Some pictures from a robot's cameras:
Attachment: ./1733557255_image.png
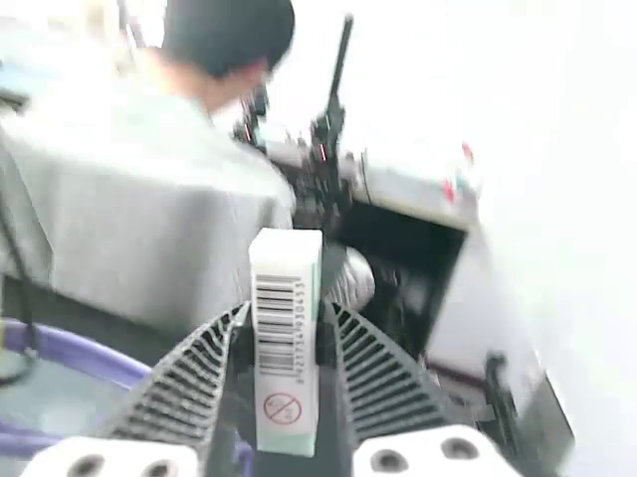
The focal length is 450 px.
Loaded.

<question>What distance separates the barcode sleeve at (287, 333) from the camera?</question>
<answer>12.6 centimetres</answer>
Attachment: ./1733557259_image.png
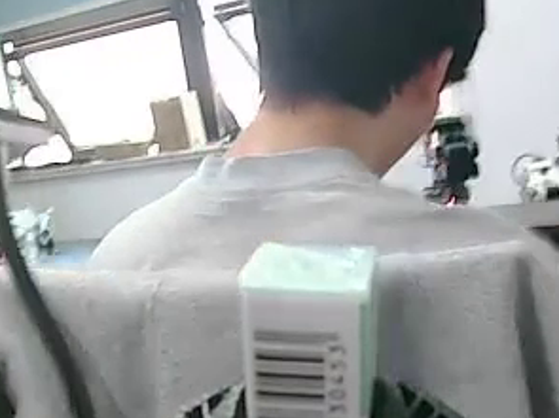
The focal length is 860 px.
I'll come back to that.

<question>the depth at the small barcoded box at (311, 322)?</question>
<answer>11.6 centimetres</answer>
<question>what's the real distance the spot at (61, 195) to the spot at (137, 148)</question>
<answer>29.1 centimetres</answer>
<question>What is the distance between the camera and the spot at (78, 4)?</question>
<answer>212.7 centimetres</answer>
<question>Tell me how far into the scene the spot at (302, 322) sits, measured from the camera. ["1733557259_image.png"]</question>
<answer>11.7 centimetres</answer>
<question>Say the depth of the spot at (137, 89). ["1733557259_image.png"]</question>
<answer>213.2 centimetres</answer>
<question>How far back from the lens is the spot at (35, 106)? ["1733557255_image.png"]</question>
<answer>60.1 centimetres</answer>
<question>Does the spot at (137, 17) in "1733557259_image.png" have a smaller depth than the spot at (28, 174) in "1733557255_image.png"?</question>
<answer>no</answer>
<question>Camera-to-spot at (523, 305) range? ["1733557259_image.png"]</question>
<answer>45.9 centimetres</answer>
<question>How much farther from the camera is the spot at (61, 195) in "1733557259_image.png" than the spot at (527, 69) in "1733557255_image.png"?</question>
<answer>95.6 centimetres</answer>
